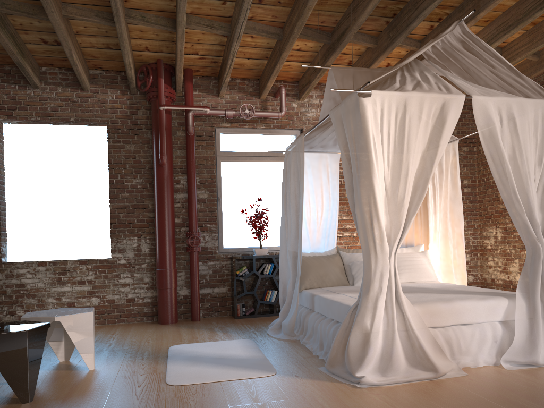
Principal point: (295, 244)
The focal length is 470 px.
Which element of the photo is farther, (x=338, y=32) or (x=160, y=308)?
(x=160, y=308)

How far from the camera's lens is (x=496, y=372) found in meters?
3.46

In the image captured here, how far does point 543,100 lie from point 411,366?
2.37 m

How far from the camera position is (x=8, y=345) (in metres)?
3.07

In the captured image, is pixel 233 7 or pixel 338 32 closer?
pixel 233 7

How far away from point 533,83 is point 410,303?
2.06 meters

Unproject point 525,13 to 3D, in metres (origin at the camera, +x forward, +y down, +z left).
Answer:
(4.88, -2.41, -2.39)

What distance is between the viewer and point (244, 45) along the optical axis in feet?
18.7

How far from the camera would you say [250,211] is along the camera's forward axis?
680cm

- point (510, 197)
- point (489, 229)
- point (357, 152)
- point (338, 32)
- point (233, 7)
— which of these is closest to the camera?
point (357, 152)

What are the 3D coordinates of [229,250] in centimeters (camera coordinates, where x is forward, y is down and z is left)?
(670, 9, 94)

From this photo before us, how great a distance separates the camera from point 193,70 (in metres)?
6.33

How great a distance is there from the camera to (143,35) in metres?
5.34

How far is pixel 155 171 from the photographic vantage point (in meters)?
6.12

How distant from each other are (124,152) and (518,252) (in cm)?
573

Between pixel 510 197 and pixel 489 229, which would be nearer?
pixel 510 197

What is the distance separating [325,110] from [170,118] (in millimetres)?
2491

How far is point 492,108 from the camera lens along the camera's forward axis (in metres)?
3.66

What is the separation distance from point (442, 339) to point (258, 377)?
1.45m

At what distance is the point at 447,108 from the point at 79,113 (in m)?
4.80

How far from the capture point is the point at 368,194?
340cm

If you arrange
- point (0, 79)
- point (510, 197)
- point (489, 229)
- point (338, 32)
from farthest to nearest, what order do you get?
point (489, 229), point (0, 79), point (338, 32), point (510, 197)

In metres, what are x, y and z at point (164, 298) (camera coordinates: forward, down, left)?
(6.10, 0.70, 1.70)
